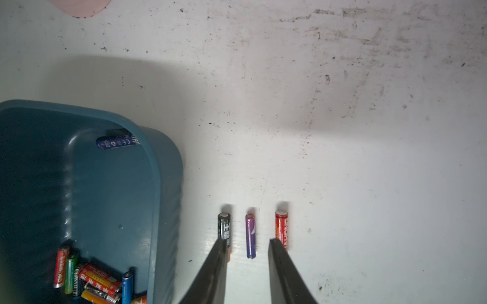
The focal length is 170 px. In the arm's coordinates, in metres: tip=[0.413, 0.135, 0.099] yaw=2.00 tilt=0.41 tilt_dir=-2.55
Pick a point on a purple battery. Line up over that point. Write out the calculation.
Purple battery: at (249, 217)
Going straight down, the gripper lands at: (250, 195)
Offset right in the image ≈ -0.001 m
Offset up in the image ≈ -0.021 m
Image right, in the arm's axes = (cos(yaw), sin(yaw)) = (cos(2.00), sin(2.00)) = (-0.416, 0.909)
Image up, in the arm's axes = (-sin(yaw), cos(yaw)) = (-0.909, -0.416)
Move = offset right × image right + offset up × image up = -0.001 × (-0.416, 0.909) + (-0.021) × (-0.909, -0.416) = (0.020, 0.008) m
Target = tip + move = (0.413, 0.135) + (0.020, 0.008) = (0.433, 0.143) m
Distance to move = √(0.020² + 0.008²) = 0.022 m
Lined up before moving (within 0.02 m)? 0.022 ≥ 0.02, so no
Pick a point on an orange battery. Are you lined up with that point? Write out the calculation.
Orange battery: at (87, 295)
Going straight down, the gripper lands at: (250, 195)
Offset right in the image ≈ -0.189 m
Offset up in the image ≈ -0.113 m
Image right, in the arm's axes = (cos(yaw), sin(yaw)) = (cos(2.00), sin(2.00)) = (-0.416, 0.909)
Image up, in the arm's axes = (-sin(yaw), cos(yaw)) = (-0.909, -0.416)
Move = offset right × image right + offset up × image up = -0.189 × (-0.416, 0.909) + (-0.113) × (-0.909, -0.416) = (0.181, -0.125) m
Target = tip + move = (0.413, 0.135) + (0.181, -0.125) = (0.594, 0.010) m
Distance to move = √(0.181² + (-0.125)²) = 0.220 m
Lined up (within 0.02 m)? 0.220 ≥ 0.02, so no
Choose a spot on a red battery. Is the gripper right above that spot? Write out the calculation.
Red battery: at (63, 251)
Going straight down, the gripper lands at: (250, 195)
Offset right in the image ≈ -0.217 m
Offset up in the image ≈ -0.067 m
Image right, in the arm's axes = (cos(yaw), sin(yaw)) = (cos(2.00), sin(2.00)) = (-0.416, 0.909)
Image up, in the arm's axes = (-sin(yaw), cos(yaw)) = (-0.909, -0.416)
Move = offset right × image right + offset up × image up = -0.217 × (-0.416, 0.909) + (-0.067) × (-0.909, -0.416) = (0.151, -0.169) m
Target = tip + move = (0.413, 0.135) + (0.151, -0.169) = (0.564, -0.034) m
Distance to move = √(0.151² + (-0.169)²) = 0.227 m
Lined up (within 0.02 m)? 0.227 ≥ 0.02, so no
